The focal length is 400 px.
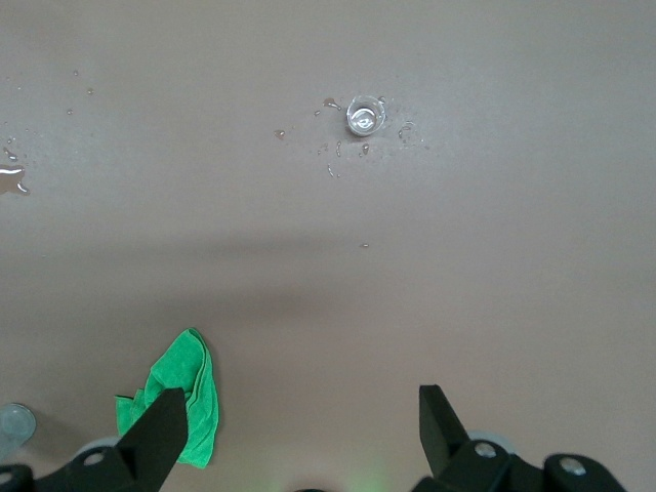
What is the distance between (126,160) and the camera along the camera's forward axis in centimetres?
60.5

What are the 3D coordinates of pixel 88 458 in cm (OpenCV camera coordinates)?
(-6.3, 5.5, 10.2)

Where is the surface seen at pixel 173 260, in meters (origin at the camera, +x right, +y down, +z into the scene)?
(-0.250, 0.021, 0.631)

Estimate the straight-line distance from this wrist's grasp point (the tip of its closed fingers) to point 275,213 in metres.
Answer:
0.471

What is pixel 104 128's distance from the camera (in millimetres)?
597

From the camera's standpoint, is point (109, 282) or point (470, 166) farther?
point (109, 282)

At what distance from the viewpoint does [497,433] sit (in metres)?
0.674

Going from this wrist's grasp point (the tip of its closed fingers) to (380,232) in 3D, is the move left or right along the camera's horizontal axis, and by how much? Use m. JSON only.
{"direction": "right", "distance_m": 0.089}

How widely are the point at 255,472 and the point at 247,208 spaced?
0.465 meters

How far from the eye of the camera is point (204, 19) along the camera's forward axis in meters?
0.568

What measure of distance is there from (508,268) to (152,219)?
1.856 ft

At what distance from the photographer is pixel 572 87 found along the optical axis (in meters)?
0.574

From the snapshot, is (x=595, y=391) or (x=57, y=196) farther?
(x=595, y=391)

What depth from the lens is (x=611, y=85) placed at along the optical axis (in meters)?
0.572

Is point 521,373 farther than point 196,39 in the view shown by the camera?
Yes

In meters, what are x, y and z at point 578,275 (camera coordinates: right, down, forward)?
(0.392, 0.044, 0.622)

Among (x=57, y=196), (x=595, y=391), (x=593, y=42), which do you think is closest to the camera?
(x=593, y=42)

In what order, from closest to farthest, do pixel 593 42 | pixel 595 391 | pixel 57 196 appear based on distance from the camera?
pixel 593 42 → pixel 57 196 → pixel 595 391

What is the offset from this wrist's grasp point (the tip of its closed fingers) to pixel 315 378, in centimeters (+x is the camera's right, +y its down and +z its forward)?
(-1.5, 15.9, 49.8)

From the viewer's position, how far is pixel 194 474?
2.294 feet

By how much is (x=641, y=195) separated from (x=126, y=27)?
0.807 meters

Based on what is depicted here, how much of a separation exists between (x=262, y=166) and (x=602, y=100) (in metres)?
0.510

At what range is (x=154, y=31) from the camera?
0.571 meters

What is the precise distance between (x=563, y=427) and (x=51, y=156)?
94.2cm

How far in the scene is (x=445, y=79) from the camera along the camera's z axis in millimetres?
576

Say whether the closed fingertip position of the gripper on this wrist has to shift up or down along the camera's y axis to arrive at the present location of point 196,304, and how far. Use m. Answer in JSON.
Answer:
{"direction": "down", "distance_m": 0.033}

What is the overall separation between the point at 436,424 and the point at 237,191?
0.536 meters
